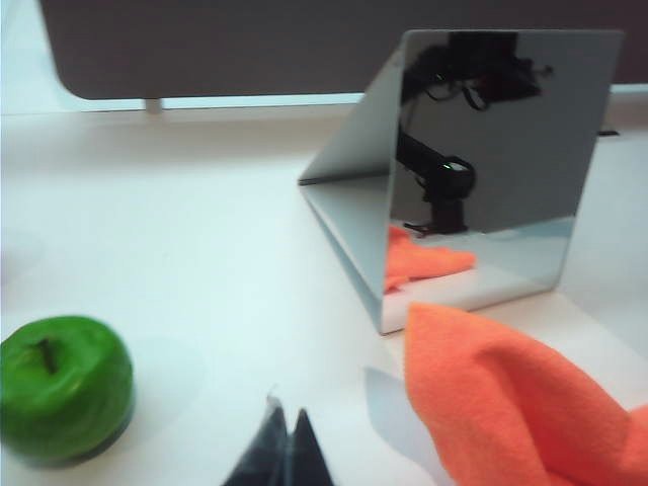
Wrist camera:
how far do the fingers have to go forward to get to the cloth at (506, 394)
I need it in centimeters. About 11.6 cm.
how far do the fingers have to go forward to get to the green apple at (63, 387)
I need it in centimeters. About 11.6 cm.
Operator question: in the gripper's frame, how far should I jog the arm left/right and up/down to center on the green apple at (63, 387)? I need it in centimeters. 13.9 cm to the left, 11.1 cm down.
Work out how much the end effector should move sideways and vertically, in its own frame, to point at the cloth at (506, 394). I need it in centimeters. 10.3 cm to the right, 11.4 cm down.
